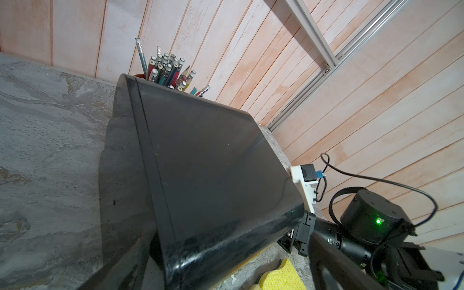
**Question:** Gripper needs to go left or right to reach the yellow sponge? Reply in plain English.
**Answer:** Right, judging by the image.

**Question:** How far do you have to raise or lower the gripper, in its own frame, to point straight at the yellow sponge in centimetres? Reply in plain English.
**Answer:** Shift 26.6 cm down to line up.

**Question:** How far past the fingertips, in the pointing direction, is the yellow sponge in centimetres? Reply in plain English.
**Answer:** Approximately 11.1 cm.

